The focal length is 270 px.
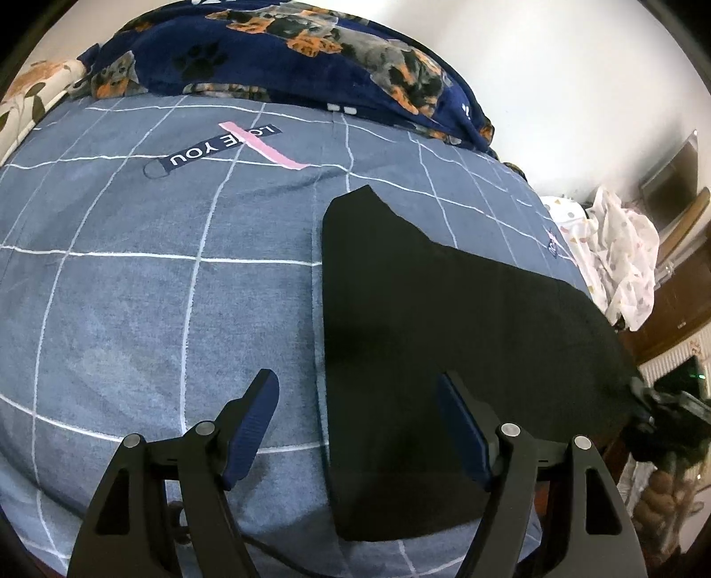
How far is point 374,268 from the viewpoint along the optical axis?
0.210m

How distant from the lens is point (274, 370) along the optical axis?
0.514 feet

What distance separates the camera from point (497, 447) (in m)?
0.064

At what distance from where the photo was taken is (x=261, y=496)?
0.385ft

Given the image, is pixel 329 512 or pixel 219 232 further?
pixel 219 232

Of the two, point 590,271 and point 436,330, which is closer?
point 436,330

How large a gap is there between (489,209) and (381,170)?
0.198m

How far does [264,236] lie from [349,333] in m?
0.098

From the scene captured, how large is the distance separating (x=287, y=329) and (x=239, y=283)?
0.150ft

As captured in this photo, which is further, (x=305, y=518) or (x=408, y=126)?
(x=408, y=126)

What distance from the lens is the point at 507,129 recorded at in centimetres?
57.1

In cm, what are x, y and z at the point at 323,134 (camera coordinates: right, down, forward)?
(-4.1, -20.7, 29.5)

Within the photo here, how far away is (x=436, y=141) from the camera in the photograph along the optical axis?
42.5 centimetres

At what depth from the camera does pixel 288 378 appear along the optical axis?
15.8 centimetres

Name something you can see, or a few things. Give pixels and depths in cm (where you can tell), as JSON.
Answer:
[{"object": "blue checked bed cover", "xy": [147, 285], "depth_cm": 14.3}, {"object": "dark blue dog-print blanket", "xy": [285, 49]}, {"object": "black pants", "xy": [427, 338], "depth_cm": 19.2}]

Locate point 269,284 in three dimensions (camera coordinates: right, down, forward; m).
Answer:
(-0.059, -0.011, 0.182)

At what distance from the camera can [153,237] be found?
15.8 centimetres

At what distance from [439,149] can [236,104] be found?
34.0 centimetres
